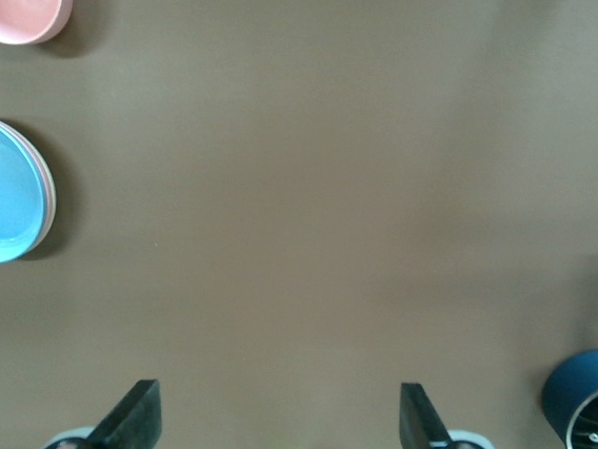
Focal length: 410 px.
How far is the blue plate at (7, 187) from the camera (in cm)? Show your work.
True span ≈ 17.4 cm
Edge pixels: (9, 133), (9, 259)
Span in pixels = 259 − 133 = 126 px
Depth = focal length × true span / span in pixels = 410 × 17.4 / 126 = 56.6 cm
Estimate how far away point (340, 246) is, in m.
0.57
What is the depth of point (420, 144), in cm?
53.5
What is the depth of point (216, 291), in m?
0.60
